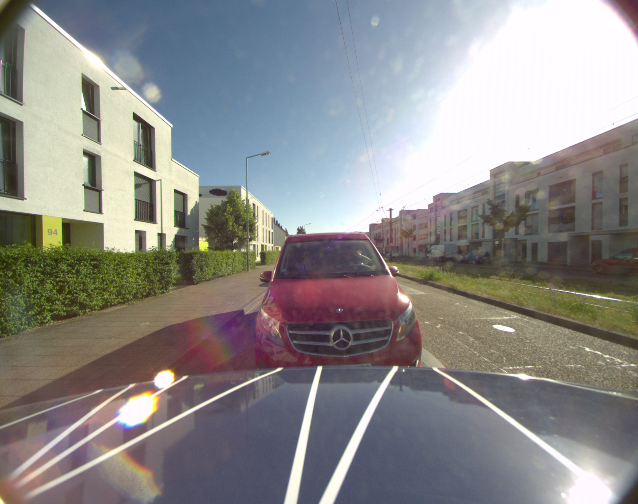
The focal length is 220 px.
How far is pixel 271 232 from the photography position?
42445mm

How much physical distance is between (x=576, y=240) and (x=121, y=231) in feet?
108

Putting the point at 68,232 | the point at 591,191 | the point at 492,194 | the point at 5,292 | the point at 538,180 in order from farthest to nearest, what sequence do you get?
the point at 492,194 > the point at 538,180 > the point at 591,191 > the point at 68,232 > the point at 5,292

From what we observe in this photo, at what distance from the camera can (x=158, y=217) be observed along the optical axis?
40.9 feet

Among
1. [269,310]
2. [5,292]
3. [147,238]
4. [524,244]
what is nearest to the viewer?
[269,310]

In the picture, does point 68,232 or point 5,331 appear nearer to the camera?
point 5,331

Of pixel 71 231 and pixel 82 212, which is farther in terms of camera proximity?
pixel 71 231

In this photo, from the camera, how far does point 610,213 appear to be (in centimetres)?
1947

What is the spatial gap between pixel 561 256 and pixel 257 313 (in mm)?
33520

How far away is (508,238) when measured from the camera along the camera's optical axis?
26422 mm

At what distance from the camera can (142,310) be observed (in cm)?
606

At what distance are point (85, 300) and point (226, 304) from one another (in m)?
3.07

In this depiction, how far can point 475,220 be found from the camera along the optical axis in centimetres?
3595

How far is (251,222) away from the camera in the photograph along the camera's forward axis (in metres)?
17.9

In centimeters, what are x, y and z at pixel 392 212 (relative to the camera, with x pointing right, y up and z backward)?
(961, 568, -2994)

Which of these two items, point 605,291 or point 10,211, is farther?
point 605,291

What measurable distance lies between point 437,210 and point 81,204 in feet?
172

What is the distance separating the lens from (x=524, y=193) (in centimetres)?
2739

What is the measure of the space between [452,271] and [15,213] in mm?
20808

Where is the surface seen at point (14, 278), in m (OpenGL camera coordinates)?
(-5.18, -0.41, -3.80)

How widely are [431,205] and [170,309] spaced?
56102 millimetres

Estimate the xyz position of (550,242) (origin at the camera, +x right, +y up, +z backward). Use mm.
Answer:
(25146, 1285, -24509)

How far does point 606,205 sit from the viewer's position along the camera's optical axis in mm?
19677
